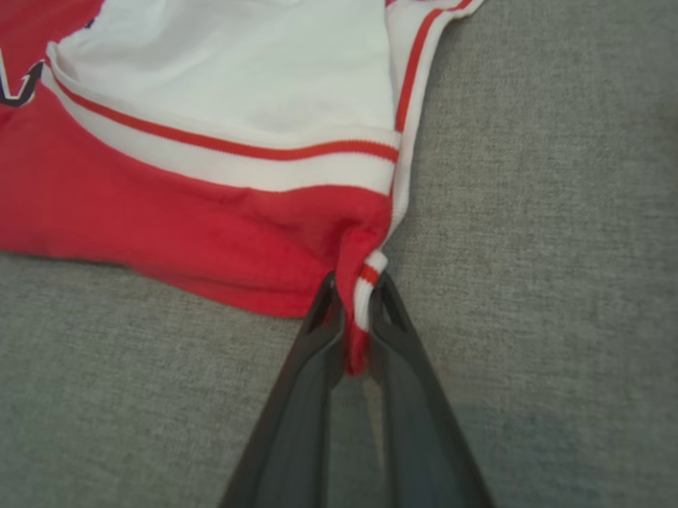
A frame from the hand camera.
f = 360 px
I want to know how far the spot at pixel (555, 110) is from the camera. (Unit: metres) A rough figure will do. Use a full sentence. The estimated depth of the spot at pixel (555, 110) from the camera is 0.11 metres.
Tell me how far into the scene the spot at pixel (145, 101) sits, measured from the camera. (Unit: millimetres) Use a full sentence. The distance between the lens and the spot at pixel (145, 101) is 132 millimetres.
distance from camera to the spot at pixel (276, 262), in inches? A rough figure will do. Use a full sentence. Relative to the camera, the spot at pixel (276, 262) sits at a depth of 4 inches.
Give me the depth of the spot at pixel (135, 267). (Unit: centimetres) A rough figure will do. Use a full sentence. The z-distance from the camera to the spot at pixel (135, 267) is 12 centimetres.
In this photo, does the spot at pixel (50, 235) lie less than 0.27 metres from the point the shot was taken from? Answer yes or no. yes
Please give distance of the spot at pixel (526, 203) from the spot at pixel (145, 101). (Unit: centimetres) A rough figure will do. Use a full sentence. The distance separating the spot at pixel (526, 203) and the spot at pixel (145, 101) is roughly 14 centimetres.
